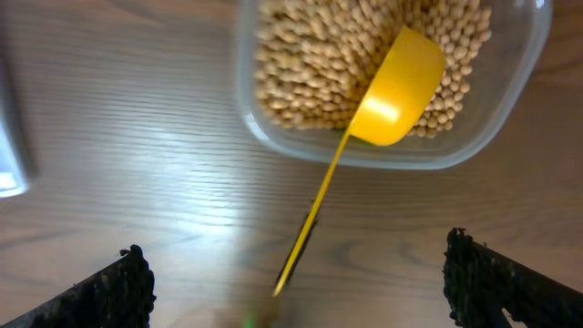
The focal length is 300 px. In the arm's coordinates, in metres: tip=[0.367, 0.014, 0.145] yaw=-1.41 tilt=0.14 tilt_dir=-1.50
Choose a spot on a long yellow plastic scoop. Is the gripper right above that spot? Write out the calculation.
Long yellow plastic scoop: at (407, 77)
Going straight down, the gripper lands at: (262, 122)
Error right in the image ~ 0.066 m
Error up in the image ~ 0.049 m
Image right, in the arm's axes = (cos(yaw), sin(yaw)) = (cos(-1.41), sin(-1.41)) = (0.160, -0.987)
Image up, in the arm's axes = (-sin(yaw), cos(yaw)) = (0.987, 0.160)
Move = error right * image right + error up * image up = 0.066 * (0.160, -0.987) + 0.049 * (0.987, 0.160) = (0.059, -0.057) m
Goal = tip + move = (0.367, 0.014) + (0.059, -0.057) = (0.426, -0.043) m
Distance to move = sqrt(0.059**2 + (-0.057)**2) = 0.082 m
Lined up (within 0.02 m)? 0.082 >= 0.02, so no
